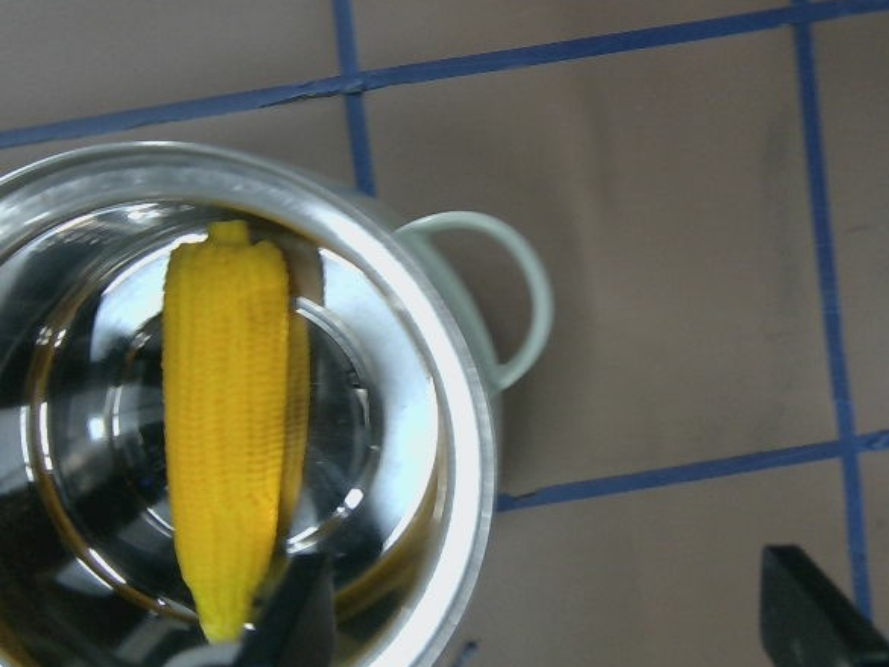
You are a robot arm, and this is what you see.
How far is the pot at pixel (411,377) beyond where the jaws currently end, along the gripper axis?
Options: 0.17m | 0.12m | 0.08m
0.17m
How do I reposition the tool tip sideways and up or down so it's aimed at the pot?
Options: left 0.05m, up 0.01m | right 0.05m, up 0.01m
left 0.05m, up 0.01m
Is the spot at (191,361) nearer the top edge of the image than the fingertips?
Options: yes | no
yes
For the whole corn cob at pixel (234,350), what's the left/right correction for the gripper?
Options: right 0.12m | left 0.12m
left 0.12m
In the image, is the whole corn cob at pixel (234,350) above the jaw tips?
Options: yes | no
yes
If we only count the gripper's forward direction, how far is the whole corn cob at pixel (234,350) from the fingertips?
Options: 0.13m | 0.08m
0.13m
